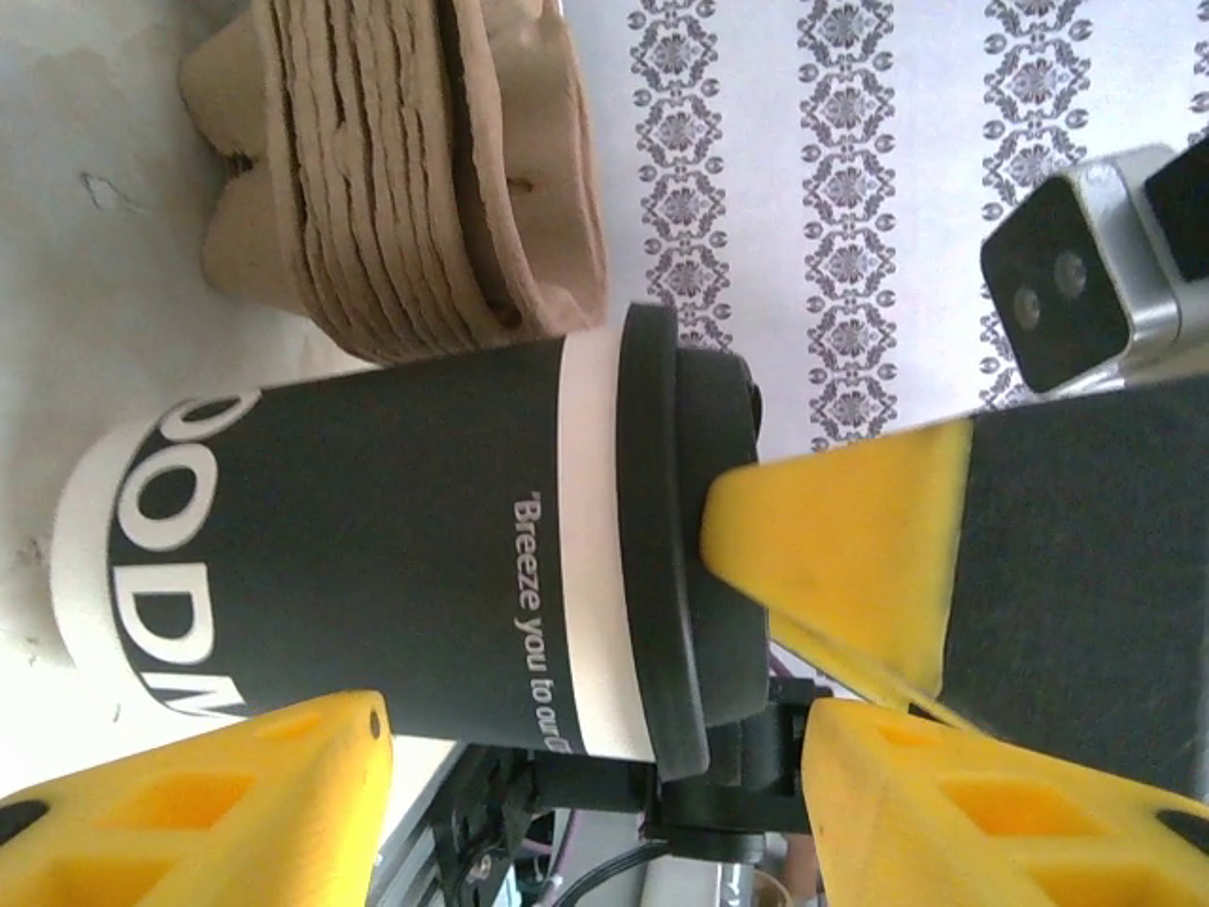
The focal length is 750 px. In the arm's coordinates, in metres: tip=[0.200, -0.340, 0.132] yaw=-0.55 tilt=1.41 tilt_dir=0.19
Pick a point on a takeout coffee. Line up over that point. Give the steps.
Takeout coffee: pixel (416, 548)
Going straight down, the gripper lands at: (598, 731)
Offset right in the image: about 0.010 m (measured parallel to the ground, though from here the point appears left of the landing spot)
Offset up in the image: about 0.026 m
Image right, in the arm's axes = (cos(yaw), sin(yaw)) = (cos(-0.55), sin(-0.55)) = (0.853, -0.523)
Image up, in the arm's axes = (-sin(yaw), cos(yaw)) = (0.523, 0.853)
Move = offset right * image right + offset up * image up = 0.010 * (0.853, -0.523) + 0.026 * (0.523, 0.853) = (0.022, 0.017) m
Target = tip + move = (0.200, -0.340) + (0.022, 0.017) = (0.222, -0.323) m
Length of the move = sqrt(0.022^2 + 0.017^2) = 0.028 m
Lined up to begin with (within 0.02 m)? 0.028 >= 0.02, so no
